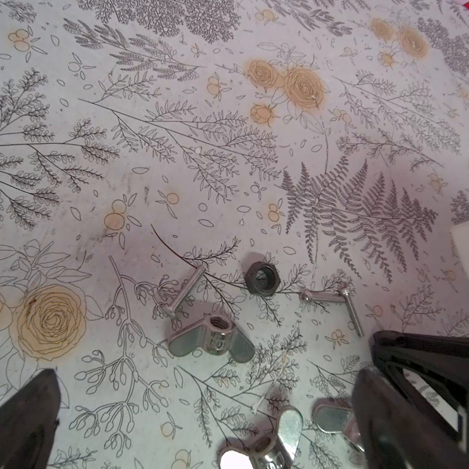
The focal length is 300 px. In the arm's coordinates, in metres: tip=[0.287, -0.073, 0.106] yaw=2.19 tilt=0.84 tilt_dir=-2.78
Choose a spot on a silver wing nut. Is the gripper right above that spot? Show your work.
Silver wing nut: pixel (211, 336)
Spot straight below the gripper: (166, 352)
Offset right in the image: about 0.024 m
Offset up in the image: about 0.009 m
Image right, in the arm's axes = (cos(yaw), sin(yaw)) = (cos(2.19), sin(2.19)) = (-0.580, 0.814)
Image up, in the arm's axes = (-sin(yaw), cos(yaw)) = (-0.814, -0.580)
Move = offset right * image right + offset up * image up = 0.024 * (-0.580, 0.814) + 0.009 * (-0.814, -0.580) = (-0.021, 0.014) m
New position = tip + move = (0.287, -0.073) + (-0.021, 0.014) = (0.266, -0.059) m
Length of the move = sqrt((-0.021)^2 + 0.014^2) = 0.025 m
Lined up (within 0.02 m)? 0.025 >= 0.02, so no
